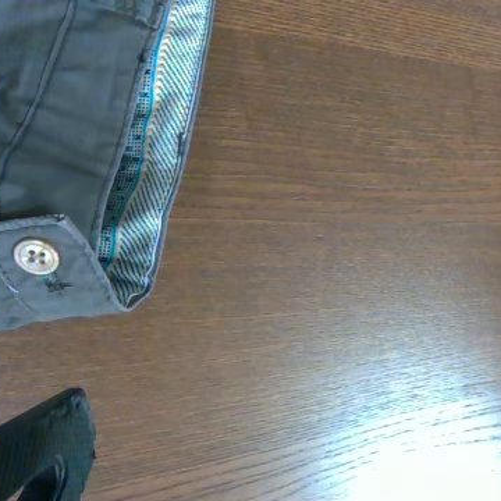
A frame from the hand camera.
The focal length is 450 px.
To line the gripper up with the garment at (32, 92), it needs to move eleven centimetres to the left.
To line the gripper up with the small metal button, it needs to move ten centimetres to the left.
The depth of the small metal button is sixteen centimetres.
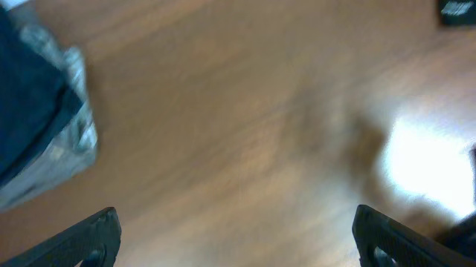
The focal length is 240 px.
To line the gripper up with the navy garment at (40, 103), it needs to move thirty centimetres to the left.
The depth of the navy garment is thirty-six centimetres.
